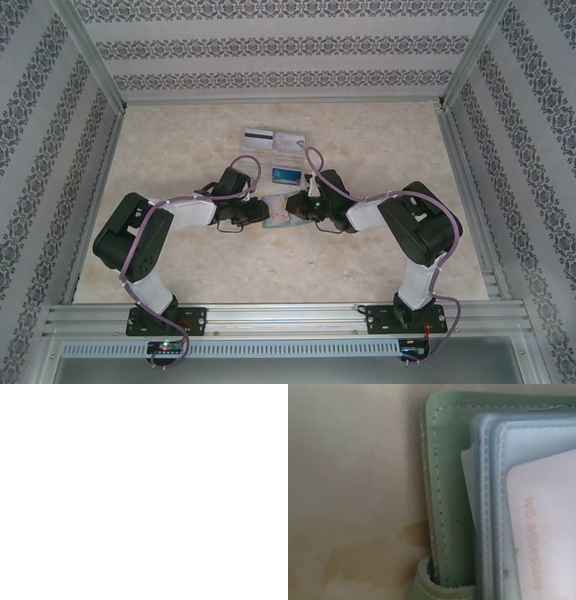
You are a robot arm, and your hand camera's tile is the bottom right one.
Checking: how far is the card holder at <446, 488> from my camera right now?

8.5 centimetres

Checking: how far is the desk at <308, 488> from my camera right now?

7.5 centimetres

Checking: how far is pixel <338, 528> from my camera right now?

7.9 centimetres

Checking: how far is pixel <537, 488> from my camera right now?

8.1 centimetres

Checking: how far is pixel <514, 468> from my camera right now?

7.8 centimetres

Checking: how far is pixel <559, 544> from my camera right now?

8.5 centimetres

